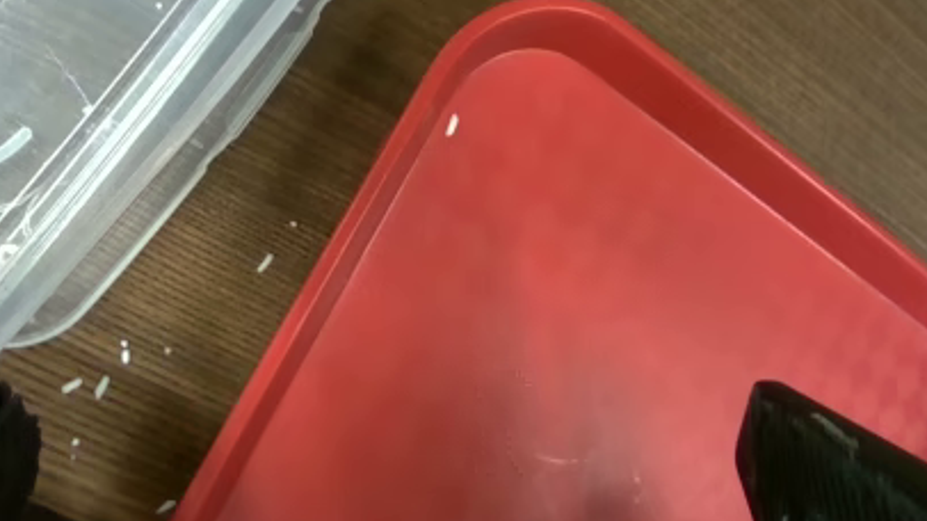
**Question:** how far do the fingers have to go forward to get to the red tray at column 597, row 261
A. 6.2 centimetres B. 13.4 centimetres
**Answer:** B

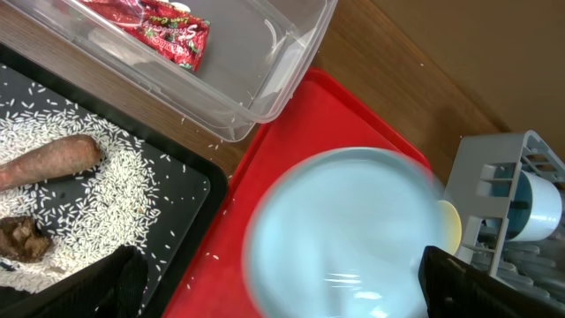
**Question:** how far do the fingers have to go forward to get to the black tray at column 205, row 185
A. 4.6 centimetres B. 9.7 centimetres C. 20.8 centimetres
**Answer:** C

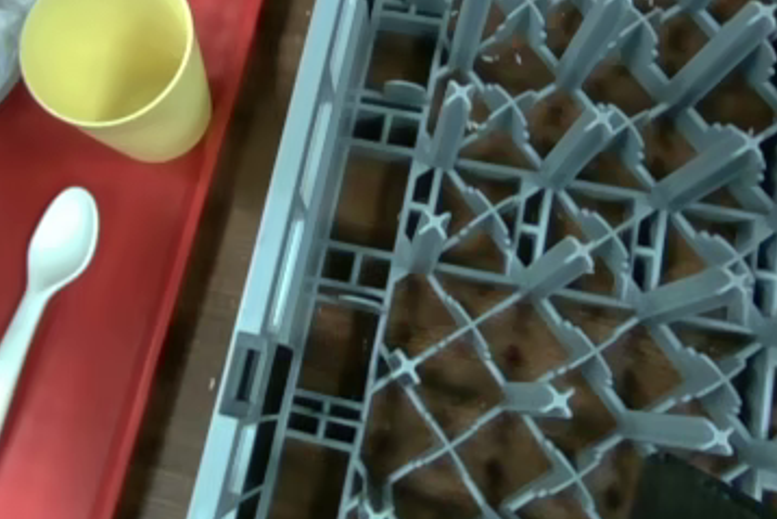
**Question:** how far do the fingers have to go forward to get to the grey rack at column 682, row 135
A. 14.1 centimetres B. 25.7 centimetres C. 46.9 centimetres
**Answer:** B

